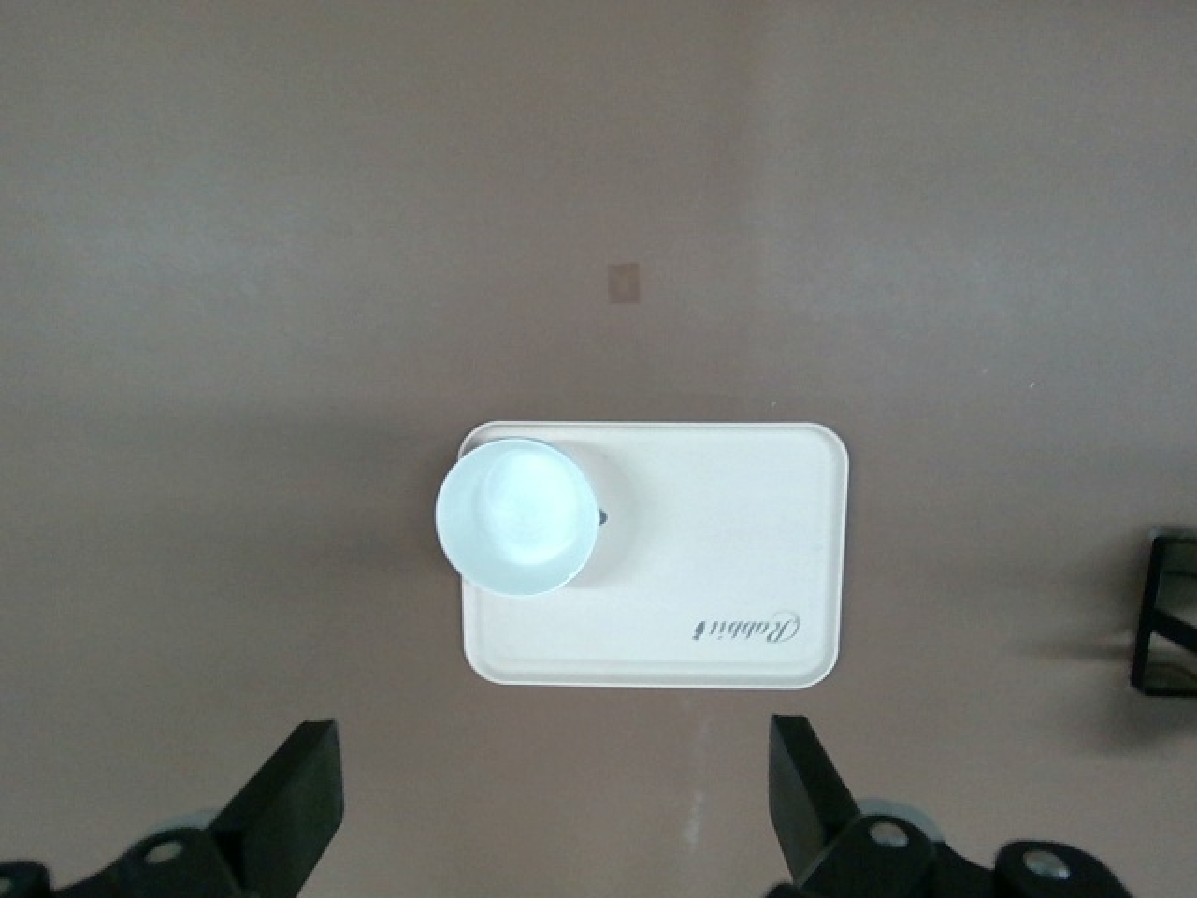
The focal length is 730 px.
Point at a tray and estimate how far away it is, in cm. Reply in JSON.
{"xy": [749, 564], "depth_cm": 58.4}
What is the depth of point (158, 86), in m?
0.54
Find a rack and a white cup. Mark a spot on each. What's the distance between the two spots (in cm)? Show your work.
Rack: at (1169, 620), depth ~ 54.9 cm
White cup: at (515, 515), depth ~ 56.6 cm
Offset in the image plane ~ 50.8 cm
Depth offset = 56.6 - 54.9 = 1.7 cm
Total distance = sqrt(offset in the image plane**2 + depth offset**2) = sqrt(50.8**2 + 1.7**2) = 50.8 cm
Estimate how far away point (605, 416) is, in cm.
57.1
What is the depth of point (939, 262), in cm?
54.4
